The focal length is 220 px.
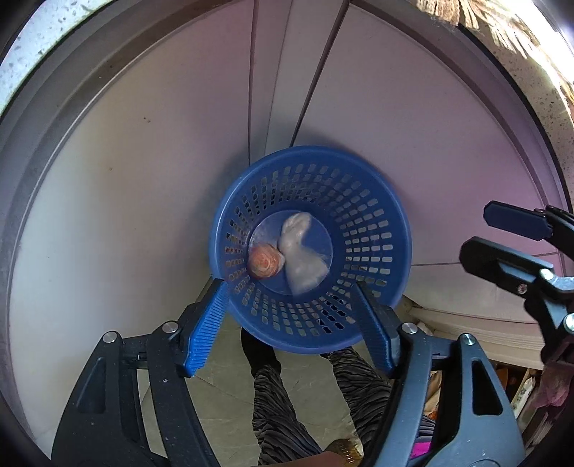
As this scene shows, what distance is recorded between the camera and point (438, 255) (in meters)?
0.344

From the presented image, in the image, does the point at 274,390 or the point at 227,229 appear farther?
the point at 274,390

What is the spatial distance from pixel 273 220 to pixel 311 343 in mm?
244

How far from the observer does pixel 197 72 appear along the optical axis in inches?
4.24

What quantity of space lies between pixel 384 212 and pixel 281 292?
24.2cm

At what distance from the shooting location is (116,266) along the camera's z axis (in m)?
0.142

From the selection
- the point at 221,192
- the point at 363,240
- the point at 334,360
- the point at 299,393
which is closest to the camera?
the point at 221,192

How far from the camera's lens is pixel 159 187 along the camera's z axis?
155 mm

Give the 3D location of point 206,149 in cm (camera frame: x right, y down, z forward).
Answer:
(-7.8, -7.5, 19.3)

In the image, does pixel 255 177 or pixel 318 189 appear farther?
pixel 318 189

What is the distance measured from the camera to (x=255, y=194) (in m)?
0.306

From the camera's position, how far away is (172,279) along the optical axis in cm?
30.3

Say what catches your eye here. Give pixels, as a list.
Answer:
- crumpled plastic bag (301, 252)

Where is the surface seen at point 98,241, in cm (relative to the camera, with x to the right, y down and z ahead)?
(-12.6, 0.9, 10.7)

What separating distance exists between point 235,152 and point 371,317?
0.828 ft

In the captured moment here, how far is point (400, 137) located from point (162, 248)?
0.941ft

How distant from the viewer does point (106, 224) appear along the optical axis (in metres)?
0.109

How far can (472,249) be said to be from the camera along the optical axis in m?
0.078
